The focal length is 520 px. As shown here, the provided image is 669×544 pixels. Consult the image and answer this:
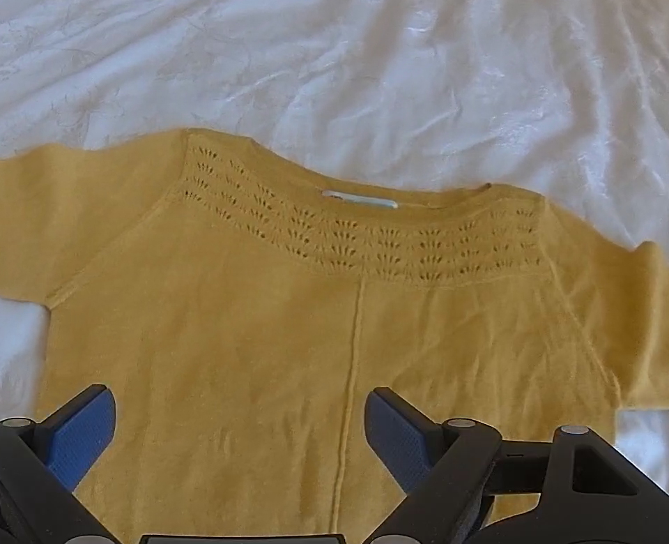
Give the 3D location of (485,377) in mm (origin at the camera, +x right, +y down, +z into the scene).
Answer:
(105, 71, 341)

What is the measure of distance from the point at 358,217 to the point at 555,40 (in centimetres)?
44.4

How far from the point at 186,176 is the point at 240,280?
0.336 feet

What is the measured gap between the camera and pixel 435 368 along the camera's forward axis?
341mm

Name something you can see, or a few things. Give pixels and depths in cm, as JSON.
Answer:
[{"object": "white bedspread", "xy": [248, 5], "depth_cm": 54.0}, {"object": "mustard-yellow sweater", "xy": [248, 328], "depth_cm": 33.8}]

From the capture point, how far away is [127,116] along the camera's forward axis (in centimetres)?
42.4

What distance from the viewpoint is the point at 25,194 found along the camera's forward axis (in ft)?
1.198

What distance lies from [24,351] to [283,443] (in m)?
0.189

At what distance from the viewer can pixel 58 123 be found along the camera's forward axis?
0.411 meters

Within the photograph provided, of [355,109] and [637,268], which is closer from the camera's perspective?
[637,268]

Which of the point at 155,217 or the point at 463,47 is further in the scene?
the point at 463,47

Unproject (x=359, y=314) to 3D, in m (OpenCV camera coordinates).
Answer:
(0.017, 0.029, 0.355)

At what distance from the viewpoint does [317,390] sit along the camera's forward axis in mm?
321

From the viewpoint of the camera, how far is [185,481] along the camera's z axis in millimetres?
281

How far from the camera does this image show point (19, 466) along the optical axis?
0.239ft

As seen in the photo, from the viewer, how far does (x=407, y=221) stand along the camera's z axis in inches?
15.80

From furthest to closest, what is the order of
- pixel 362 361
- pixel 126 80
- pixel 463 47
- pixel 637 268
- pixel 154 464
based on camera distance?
1. pixel 463 47
2. pixel 126 80
3. pixel 637 268
4. pixel 362 361
5. pixel 154 464

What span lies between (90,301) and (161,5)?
38.7 cm
